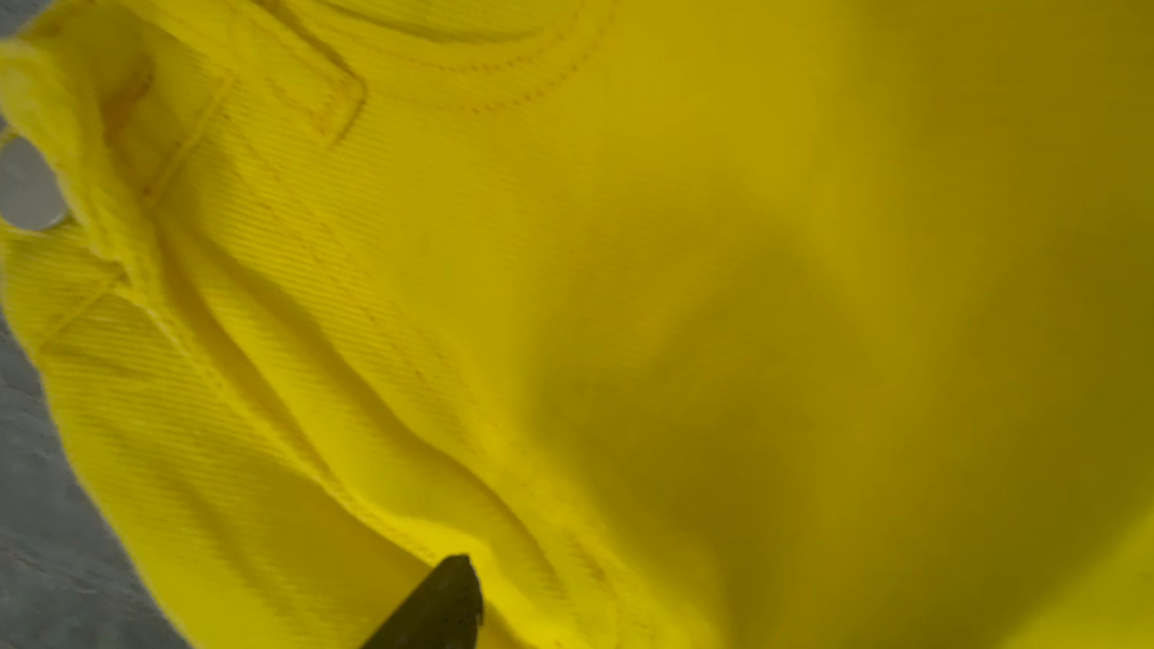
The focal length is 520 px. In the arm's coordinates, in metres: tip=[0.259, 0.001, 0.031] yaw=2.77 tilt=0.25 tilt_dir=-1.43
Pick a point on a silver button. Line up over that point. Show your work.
Silver button: at (40, 193)
Where the gripper would land: (656, 516)
Error right in the picture ≈ -0.134 m
Error up in the picture ≈ 0.066 m
Picture right, in the arm's axes = (cos(yaw), sin(yaw)) = (cos(2.77), sin(2.77)) = (-0.932, 0.363)
Picture up, in the arm's axes = (-sin(yaw), cos(yaw)) = (-0.363, -0.932)
Move = error right · picture right + error up · picture up = -0.134 · (-0.932, 0.363) + 0.066 · (-0.363, -0.932) = (0.101, -0.110) m
Goal = tip + move = (0.259, 0.001) + (0.101, -0.110) = (0.360, -0.109) m
Length of the move = √(0.101² + (-0.110)²) = 0.149 m
Lined up to begin with (within 0.02 m)? 0.149 ≥ 0.02, so no
